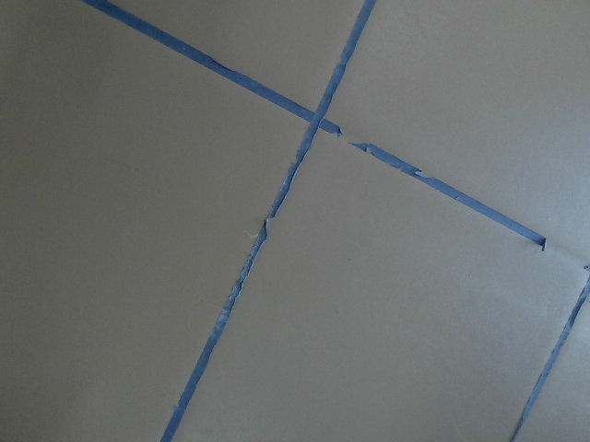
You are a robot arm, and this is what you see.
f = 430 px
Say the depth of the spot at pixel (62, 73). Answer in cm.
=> 35.3 cm, roughly.
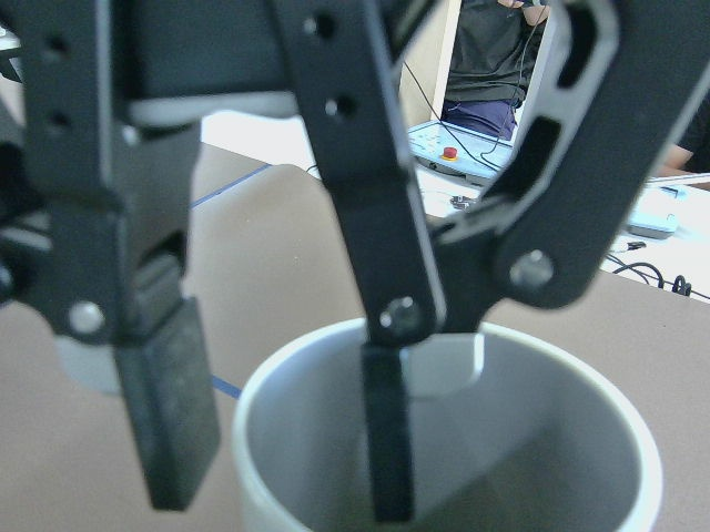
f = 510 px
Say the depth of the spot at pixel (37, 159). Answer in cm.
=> 7.2 cm, roughly.
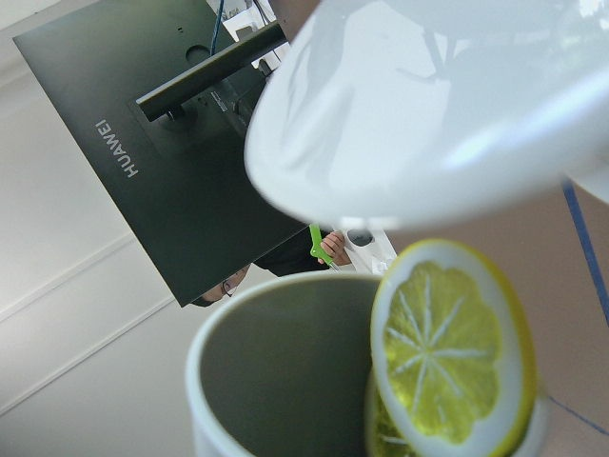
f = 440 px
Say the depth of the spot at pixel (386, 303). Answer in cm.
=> 15.4 cm, roughly.
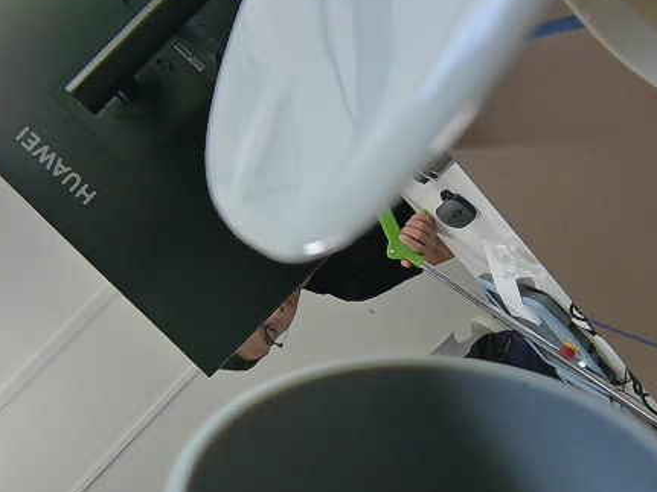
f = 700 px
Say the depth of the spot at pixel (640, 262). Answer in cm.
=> 61.2 cm, roughly.
